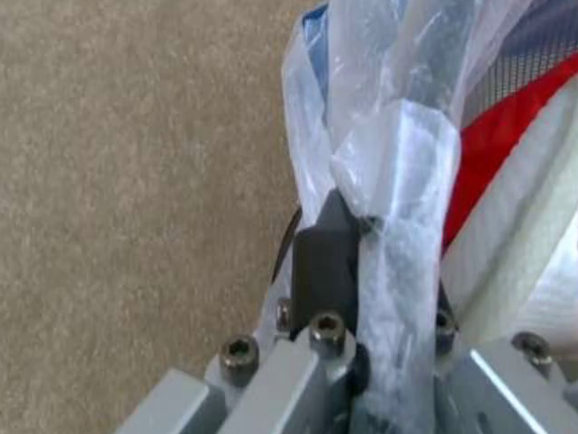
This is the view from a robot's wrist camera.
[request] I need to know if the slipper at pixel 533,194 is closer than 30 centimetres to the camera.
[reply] Yes
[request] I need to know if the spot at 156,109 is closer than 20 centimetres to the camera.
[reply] No
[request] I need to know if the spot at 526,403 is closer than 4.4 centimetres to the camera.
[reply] No
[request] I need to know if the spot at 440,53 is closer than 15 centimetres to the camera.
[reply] Yes
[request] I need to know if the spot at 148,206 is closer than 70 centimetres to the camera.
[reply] Yes
